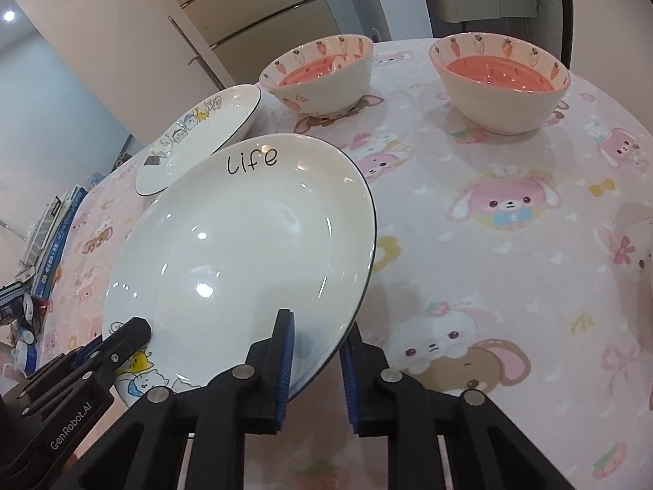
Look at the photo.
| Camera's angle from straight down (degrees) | 36 |
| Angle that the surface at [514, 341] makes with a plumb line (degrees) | 90 |
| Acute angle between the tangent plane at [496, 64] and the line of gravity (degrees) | 29 |
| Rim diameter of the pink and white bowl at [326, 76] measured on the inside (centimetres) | 11.5 |
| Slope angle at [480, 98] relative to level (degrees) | 71 |
